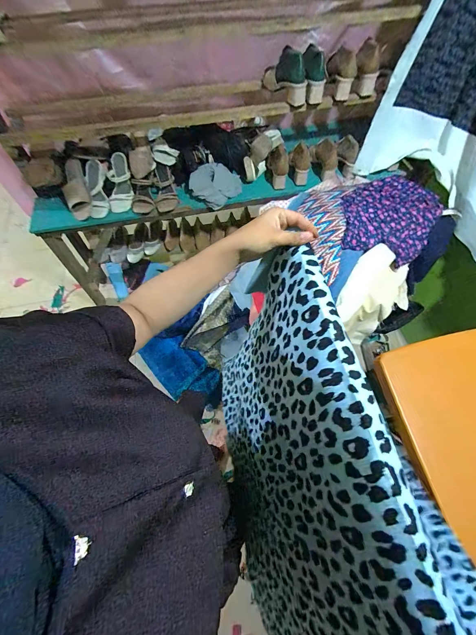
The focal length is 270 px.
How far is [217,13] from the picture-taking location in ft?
2.622

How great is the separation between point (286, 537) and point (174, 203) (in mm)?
1079

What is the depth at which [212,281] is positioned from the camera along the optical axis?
41.6 cm

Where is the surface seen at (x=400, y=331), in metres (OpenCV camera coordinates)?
(0.853, 0.076, 1.396)

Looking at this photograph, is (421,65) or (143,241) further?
(143,241)

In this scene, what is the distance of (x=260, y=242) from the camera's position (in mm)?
375

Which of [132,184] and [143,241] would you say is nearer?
[132,184]

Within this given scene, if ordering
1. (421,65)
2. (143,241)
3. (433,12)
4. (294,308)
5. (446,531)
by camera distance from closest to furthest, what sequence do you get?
(294,308)
(446,531)
(433,12)
(421,65)
(143,241)

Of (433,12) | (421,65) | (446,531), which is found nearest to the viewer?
(446,531)

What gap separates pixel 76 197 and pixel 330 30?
107.9cm

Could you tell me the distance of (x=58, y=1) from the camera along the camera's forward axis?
0.655 metres

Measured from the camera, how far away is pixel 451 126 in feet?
3.101

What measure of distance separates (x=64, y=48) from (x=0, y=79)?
215mm

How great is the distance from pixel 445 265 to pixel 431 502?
1033 mm

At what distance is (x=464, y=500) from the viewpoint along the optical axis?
109.9 centimetres

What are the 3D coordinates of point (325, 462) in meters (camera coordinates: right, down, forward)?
(0.101, 0.166, 0.305)

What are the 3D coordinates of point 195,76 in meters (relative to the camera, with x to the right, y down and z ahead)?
(-0.156, -0.873, 0.966)

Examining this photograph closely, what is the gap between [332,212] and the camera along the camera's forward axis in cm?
86.5

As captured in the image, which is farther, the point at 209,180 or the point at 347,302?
the point at 209,180

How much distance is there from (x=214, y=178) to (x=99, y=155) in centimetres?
45.3

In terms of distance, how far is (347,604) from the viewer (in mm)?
287

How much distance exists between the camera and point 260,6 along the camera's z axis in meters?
0.791

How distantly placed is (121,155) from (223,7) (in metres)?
0.545
